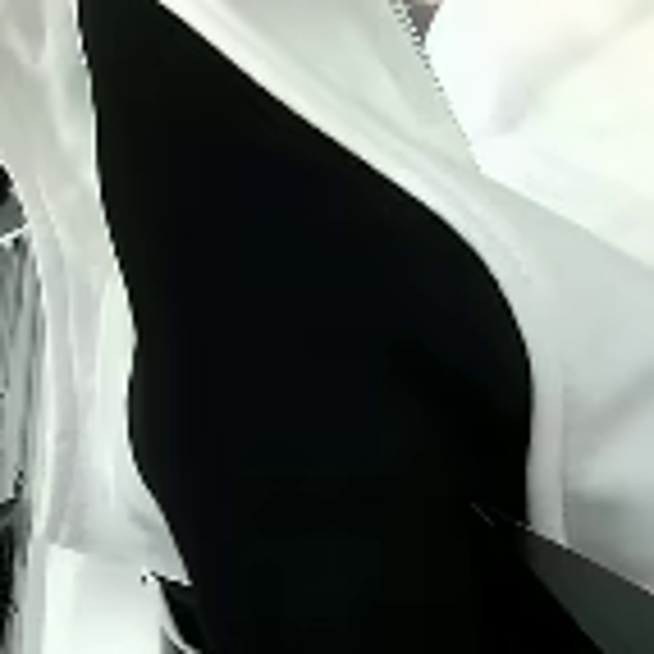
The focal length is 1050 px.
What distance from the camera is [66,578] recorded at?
0.462 meters

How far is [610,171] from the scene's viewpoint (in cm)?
45.8

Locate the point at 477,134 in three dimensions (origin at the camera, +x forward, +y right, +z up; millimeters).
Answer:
(513, 71, 90)

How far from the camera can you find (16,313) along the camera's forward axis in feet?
2.012

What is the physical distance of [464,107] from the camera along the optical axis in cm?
53.3

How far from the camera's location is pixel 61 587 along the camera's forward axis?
459 millimetres

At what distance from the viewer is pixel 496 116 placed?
0.516 meters

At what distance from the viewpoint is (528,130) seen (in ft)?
1.635

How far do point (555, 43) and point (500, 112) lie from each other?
0.047 meters

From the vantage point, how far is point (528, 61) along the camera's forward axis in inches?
20.98

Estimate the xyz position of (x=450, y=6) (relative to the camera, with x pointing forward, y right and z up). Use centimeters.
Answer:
(59.2, 6.6, 17.2)

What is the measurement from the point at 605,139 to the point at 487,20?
0.129 meters

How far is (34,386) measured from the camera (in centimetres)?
56.4

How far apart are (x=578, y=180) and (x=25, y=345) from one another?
316mm

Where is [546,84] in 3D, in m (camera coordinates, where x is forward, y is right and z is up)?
(0.516, 0.102, 0.113)

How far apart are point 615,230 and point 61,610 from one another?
0.285m
